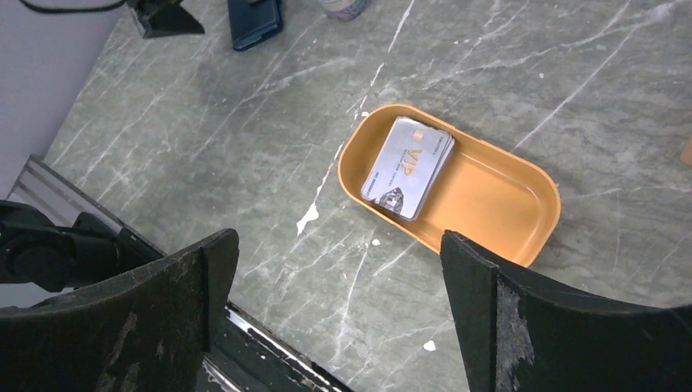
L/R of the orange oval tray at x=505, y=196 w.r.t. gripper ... right
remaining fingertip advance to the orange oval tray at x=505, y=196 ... 12.4cm
